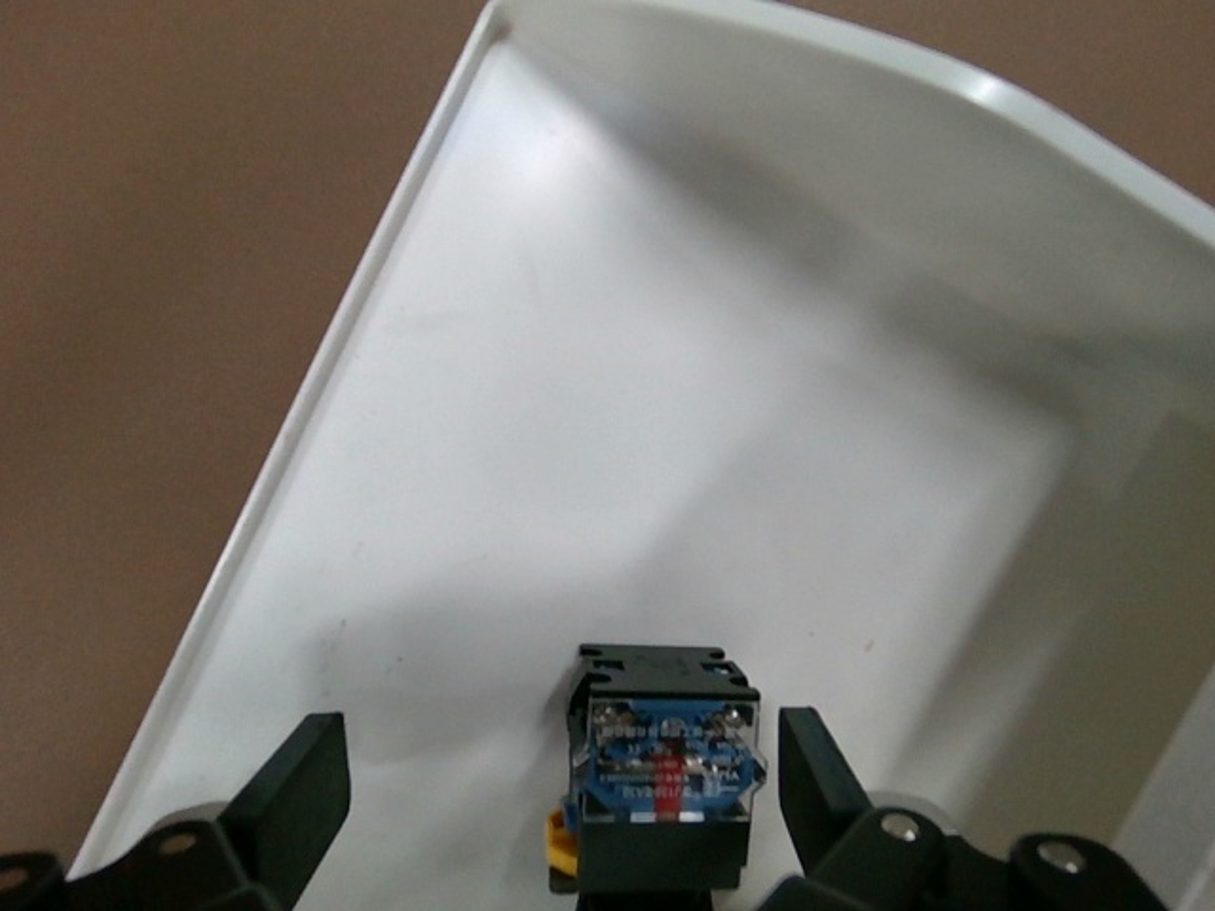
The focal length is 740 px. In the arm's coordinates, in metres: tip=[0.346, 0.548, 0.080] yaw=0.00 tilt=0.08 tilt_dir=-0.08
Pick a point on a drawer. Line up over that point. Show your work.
Drawer: pixel (627, 380)
Where the gripper would land: (563, 725)
Error right in the picture ≈ 0.014 m
Error up in the picture ≈ 0.077 m
Picture right, in the arm's axes = (cos(yaw), sin(yaw)) = (cos(0.00), sin(0.00)) = (1.000, 0.000)
Picture up, in the arm's axes = (-sin(yaw), cos(yaw)) = (0.000, 1.000)
Move = error right × picture right + error up × picture up = 0.014 × (1.000, 0.000) + 0.077 × (0.000, 1.000) = (0.014, 0.077) m
Goal = tip + move = (0.346, 0.548) + (0.014, 0.077) = (0.360, 0.625) m
Length of the move = √(0.014² + 0.077²) = 0.078 m
Lined up to begin with (within 0.02 m)? 0.078 ≥ 0.02, so no
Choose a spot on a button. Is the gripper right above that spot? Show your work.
Button: pixel (669, 767)
Where the gripper would land: (563, 725)
Error right in the picture ≈ 0.019 m
Error up in the picture ≈ 0.006 m (measured parallel to the ground, though from here the point appears below the landing spot)
Picture right, in the arm's axes = (cos(yaw), sin(yaw)) = (cos(0.00), sin(0.00)) = (1.000, 0.000)
Picture up, in the arm's axes = (-sin(yaw), cos(yaw)) = (0.000, 1.000)
Move = error right × picture right + error up × picture up = 0.019 × (1.000, 0.000) + 0.006 × (0.000, 1.000) = (0.019, 0.006) m
Goal = tip + move = (0.346, 0.548) + (0.019, 0.006) = (0.365, 0.554) m
Length of the move = √(0.019² + 0.006²) = 0.01992 m
Lined up (within 0.02 m)? 0.01992 < 0.02, so yes
